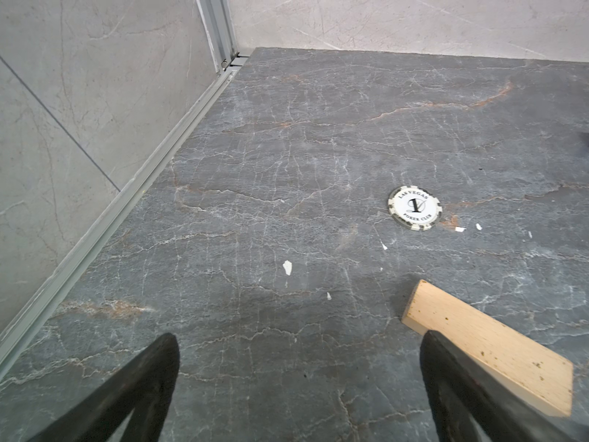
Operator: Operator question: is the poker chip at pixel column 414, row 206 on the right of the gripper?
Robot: Yes.
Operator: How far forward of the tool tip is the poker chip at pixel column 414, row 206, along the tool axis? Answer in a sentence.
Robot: The remaining forward travel before the fingers are even with the poker chip at pixel column 414, row 206 is 11 cm.
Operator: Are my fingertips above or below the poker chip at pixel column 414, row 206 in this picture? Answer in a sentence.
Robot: The fingertips appear below the poker chip at pixel column 414, row 206 in the picture.
